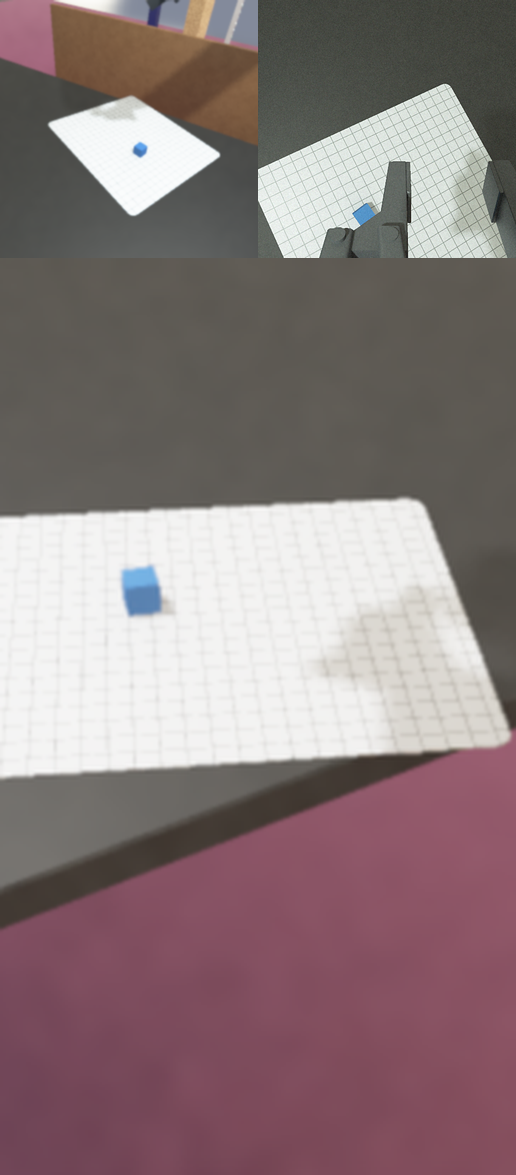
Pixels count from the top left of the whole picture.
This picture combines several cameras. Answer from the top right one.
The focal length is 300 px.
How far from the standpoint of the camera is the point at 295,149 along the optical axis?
15.90 inches

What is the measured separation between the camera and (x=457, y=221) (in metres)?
0.416

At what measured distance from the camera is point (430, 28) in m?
0.479

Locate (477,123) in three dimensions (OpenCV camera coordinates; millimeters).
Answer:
(138, -9, 455)

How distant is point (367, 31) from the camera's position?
1.507 feet

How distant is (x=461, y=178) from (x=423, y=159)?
6.2 cm

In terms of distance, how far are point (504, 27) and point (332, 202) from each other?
0.396m

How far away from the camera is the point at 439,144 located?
0.437 metres

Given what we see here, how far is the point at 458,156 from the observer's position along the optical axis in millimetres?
438

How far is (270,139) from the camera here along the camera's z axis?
402 mm

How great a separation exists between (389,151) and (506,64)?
0.802 ft

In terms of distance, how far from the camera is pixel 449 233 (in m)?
0.411

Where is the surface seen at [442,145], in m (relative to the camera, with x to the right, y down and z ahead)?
(0.082, 0.025, 0.437)

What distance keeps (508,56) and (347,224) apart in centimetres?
36.5

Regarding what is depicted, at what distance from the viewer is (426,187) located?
420 mm

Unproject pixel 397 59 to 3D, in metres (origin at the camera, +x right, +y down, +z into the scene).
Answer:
(0.016, -0.106, 0.457)

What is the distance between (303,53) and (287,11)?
0.070m
